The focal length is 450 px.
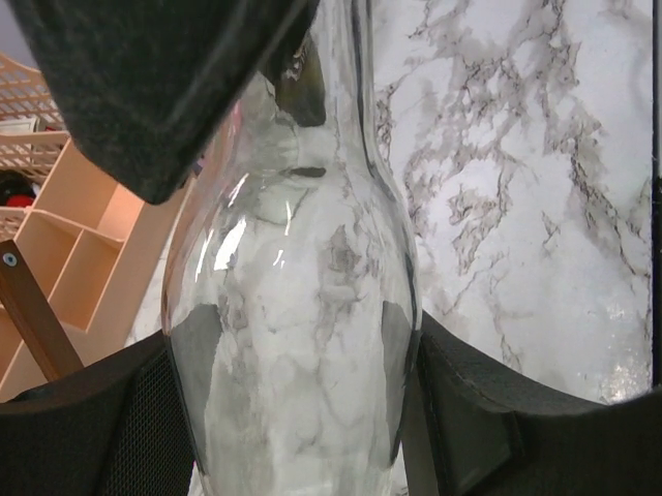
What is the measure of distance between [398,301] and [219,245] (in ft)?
0.118

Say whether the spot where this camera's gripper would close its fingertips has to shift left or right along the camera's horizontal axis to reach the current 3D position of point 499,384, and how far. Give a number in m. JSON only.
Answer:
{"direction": "right", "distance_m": 0.039}

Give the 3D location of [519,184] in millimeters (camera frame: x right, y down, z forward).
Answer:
(141, -47, 336)

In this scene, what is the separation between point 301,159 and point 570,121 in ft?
1.107

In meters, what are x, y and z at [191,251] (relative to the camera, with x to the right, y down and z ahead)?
(-0.026, 0.001, 0.083)

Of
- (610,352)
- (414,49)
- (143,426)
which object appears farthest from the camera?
(414,49)

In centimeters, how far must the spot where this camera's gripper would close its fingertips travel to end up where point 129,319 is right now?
29.0

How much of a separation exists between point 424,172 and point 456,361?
0.954 ft

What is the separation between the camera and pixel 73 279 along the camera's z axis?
0.362m

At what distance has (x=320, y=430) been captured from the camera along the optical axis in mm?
88

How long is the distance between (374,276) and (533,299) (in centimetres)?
24.9

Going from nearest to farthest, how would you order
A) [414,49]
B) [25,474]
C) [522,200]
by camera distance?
[25,474] < [522,200] < [414,49]

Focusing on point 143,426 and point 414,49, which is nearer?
point 143,426

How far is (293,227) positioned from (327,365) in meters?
0.027

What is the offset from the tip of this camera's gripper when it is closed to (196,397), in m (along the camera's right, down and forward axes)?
(-0.019, 0.010, -0.058)

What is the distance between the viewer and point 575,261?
0.298 m

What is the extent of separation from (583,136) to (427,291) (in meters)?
0.168

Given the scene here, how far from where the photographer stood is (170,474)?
0.092 m

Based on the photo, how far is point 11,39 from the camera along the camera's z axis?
0.606 m

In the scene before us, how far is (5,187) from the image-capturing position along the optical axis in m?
0.474

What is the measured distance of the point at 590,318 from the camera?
280mm

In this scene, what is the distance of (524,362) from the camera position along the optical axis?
0.280 metres

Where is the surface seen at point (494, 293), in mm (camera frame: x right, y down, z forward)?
(111, 31, 305)

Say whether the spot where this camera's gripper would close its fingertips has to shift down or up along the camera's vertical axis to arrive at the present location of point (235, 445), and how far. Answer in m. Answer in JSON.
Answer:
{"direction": "down", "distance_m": 0.021}

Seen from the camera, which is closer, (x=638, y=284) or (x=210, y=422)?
(x=210, y=422)

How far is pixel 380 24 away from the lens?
18.18 inches

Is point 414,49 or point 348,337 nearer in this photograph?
point 348,337
